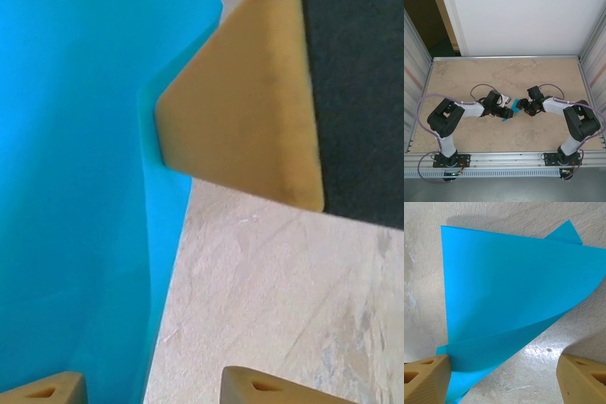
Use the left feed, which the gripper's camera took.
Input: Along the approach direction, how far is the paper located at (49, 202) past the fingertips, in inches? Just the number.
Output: 1.0
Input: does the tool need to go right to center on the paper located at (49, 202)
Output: No.
